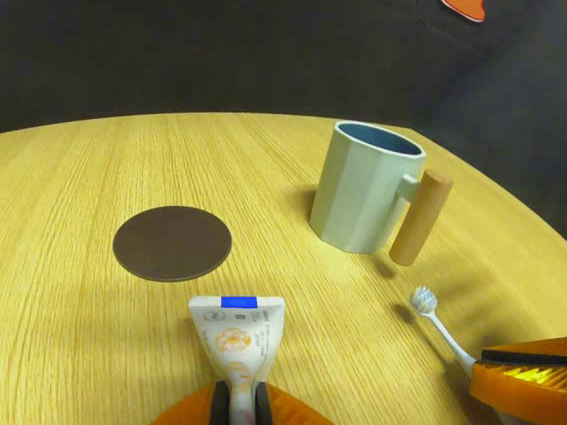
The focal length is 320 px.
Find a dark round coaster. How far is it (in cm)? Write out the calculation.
Pixel: (171, 243)
Edge pixels: (113, 244), (230, 244)
Size in the image = 230 - 113 = 117 px
Actual size ≈ 9.6 cm
Depth = focal length * actual size / size in the image = 320 * 9.6 / 117 = 26.3 cm
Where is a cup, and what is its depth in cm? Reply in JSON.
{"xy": [375, 178], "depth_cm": 20.6}
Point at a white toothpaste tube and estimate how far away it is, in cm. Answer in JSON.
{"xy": [237, 321], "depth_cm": 15.0}
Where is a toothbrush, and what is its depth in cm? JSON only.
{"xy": [424, 301], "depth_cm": 19.0}
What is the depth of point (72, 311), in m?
0.196
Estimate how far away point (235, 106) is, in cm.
50.7
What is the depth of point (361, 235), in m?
0.247
